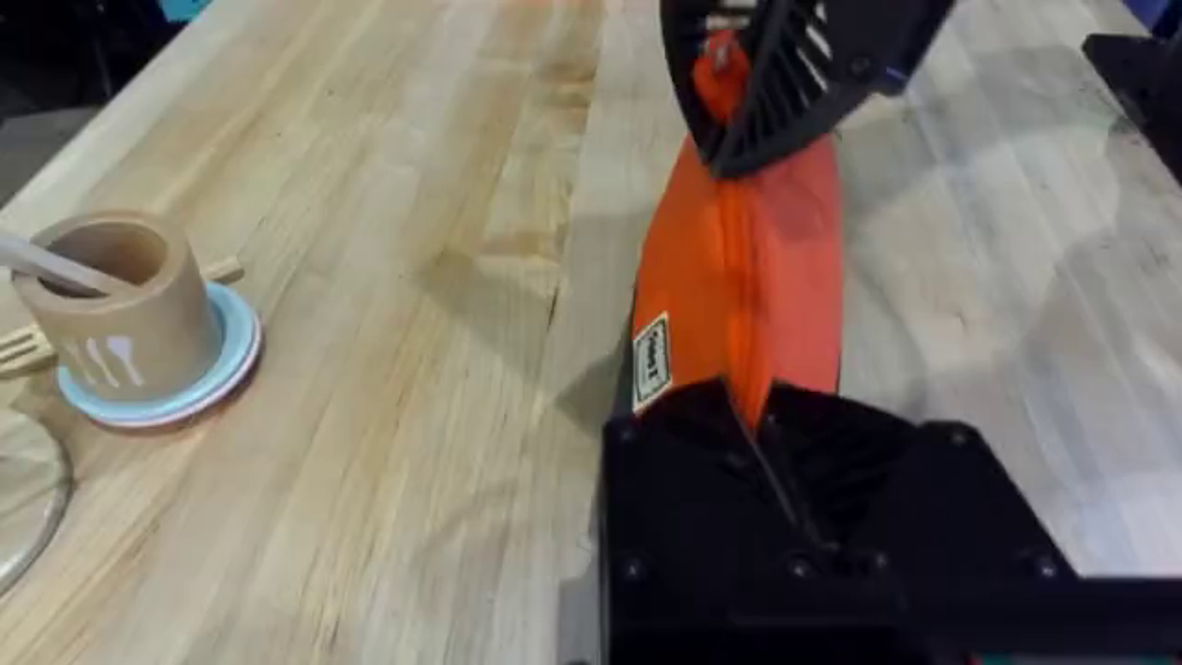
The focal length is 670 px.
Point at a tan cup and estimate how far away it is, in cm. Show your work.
Position in the image: (137, 342)
Endpoints: (77, 218), (166, 396)
Span in the image = √((166 - 77)² + (396 - 218)²) = 199 px
Physical span ≈ 7.9 cm
Depth = focal length · physical span / span in the image = 670 · 7.9 / 199 = 26.6 cm
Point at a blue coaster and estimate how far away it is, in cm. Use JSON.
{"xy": [124, 414], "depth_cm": 27.6}
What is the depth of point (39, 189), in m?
0.388
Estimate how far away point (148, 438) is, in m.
0.288
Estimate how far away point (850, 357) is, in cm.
32.9
